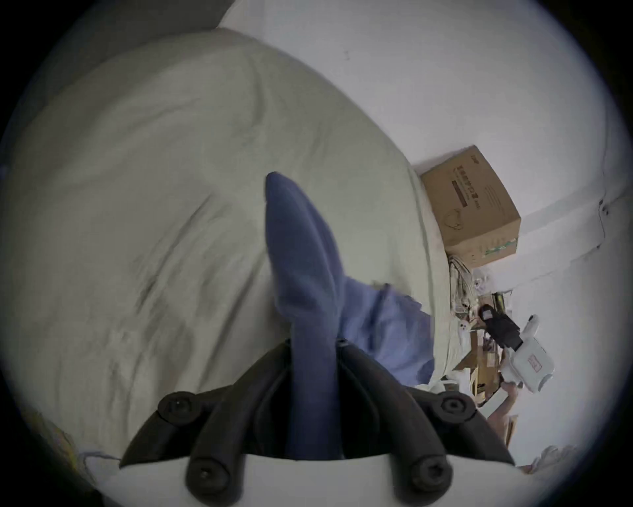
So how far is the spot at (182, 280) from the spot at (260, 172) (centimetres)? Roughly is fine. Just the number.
16
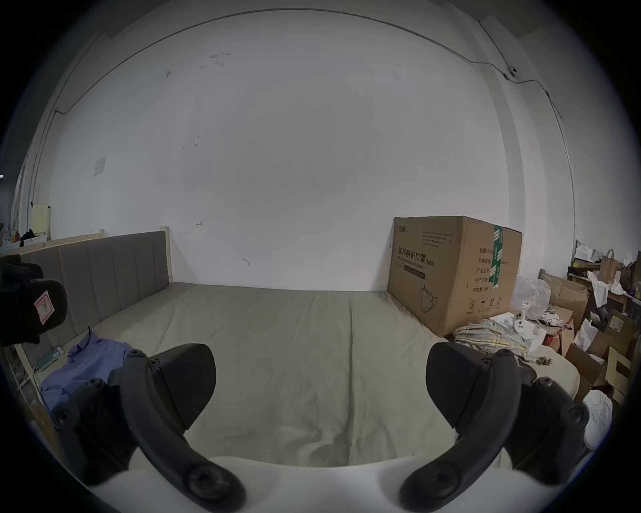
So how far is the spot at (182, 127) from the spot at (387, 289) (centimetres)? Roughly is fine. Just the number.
185
